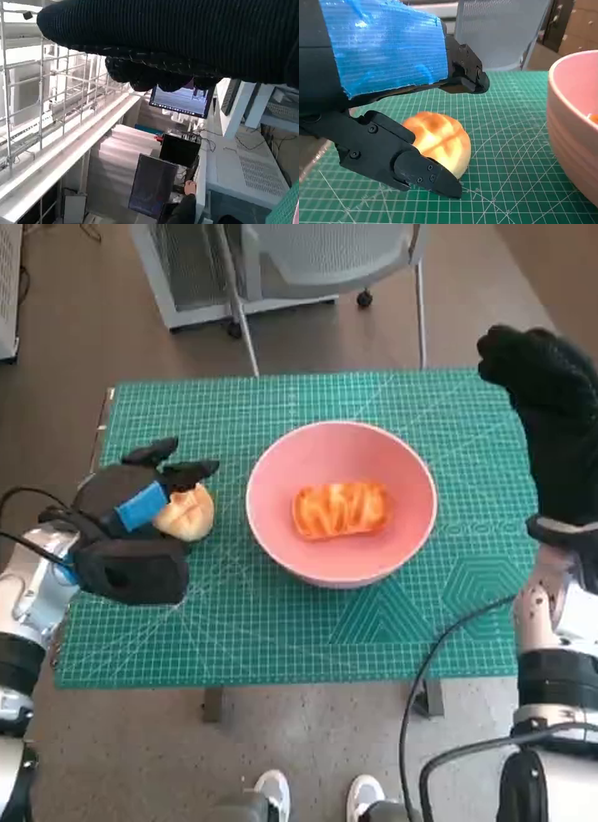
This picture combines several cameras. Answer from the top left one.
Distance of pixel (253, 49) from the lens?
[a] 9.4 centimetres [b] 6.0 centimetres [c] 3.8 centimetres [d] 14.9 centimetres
[b]
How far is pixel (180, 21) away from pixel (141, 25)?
1.1 centimetres.
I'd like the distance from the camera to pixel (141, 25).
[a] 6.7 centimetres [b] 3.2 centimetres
[a]
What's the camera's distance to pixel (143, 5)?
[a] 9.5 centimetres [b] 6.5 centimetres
[b]
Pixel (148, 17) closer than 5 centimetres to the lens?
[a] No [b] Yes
[a]
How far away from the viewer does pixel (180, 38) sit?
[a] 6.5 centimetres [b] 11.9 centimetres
[a]
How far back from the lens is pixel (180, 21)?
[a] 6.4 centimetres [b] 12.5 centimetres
[a]
